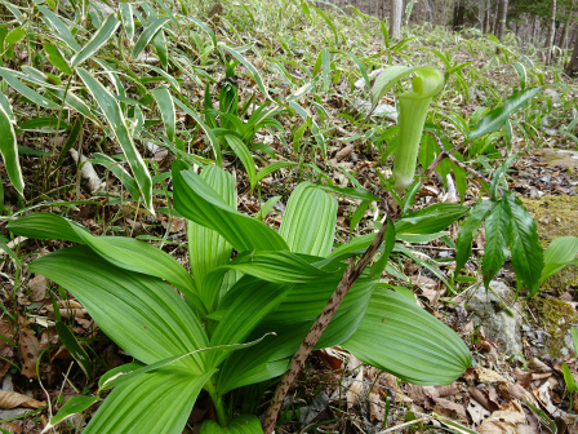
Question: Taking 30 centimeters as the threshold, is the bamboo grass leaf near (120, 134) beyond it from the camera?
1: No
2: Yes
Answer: 2

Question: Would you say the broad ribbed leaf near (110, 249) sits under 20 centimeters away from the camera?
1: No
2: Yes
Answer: 1

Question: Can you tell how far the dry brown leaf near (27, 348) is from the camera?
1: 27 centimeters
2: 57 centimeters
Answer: 2

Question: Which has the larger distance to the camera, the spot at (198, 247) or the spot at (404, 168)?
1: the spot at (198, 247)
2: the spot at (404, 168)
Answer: 1

